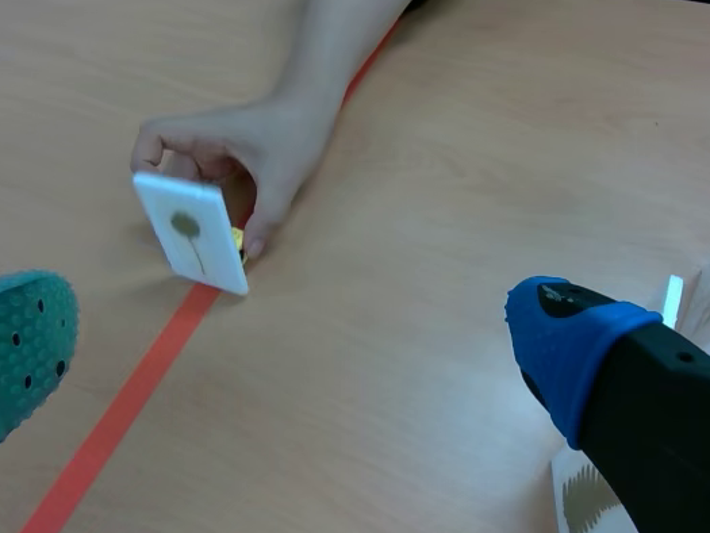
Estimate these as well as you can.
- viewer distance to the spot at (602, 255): 36.8 cm
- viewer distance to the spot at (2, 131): 47.6 cm
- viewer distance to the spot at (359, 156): 43.1 cm
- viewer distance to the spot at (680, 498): 7.1 cm
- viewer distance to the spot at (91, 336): 35.5 cm
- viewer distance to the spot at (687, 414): 7.0 cm
